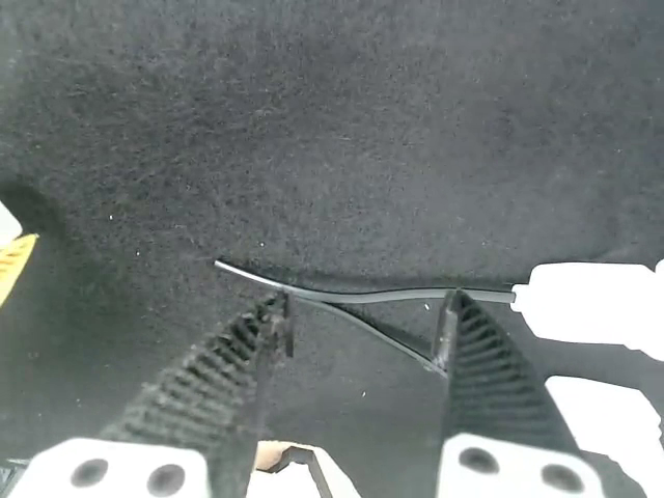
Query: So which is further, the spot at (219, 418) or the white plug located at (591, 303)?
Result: the white plug located at (591, 303)
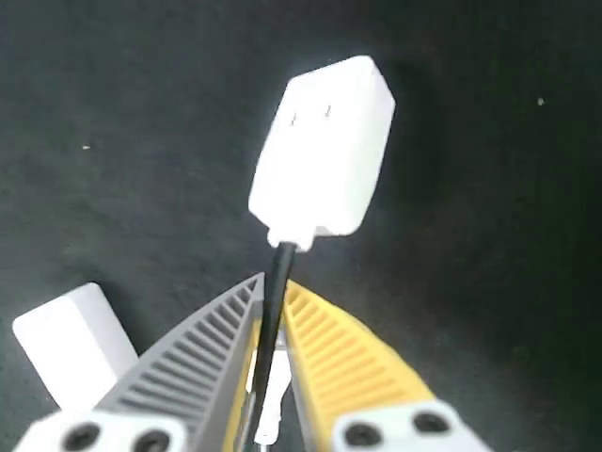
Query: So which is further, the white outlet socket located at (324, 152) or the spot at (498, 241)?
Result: the spot at (498, 241)
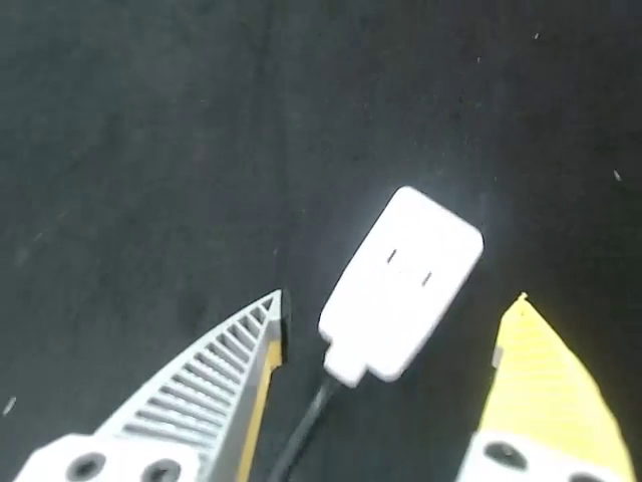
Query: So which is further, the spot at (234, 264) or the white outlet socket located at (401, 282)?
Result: the spot at (234, 264)
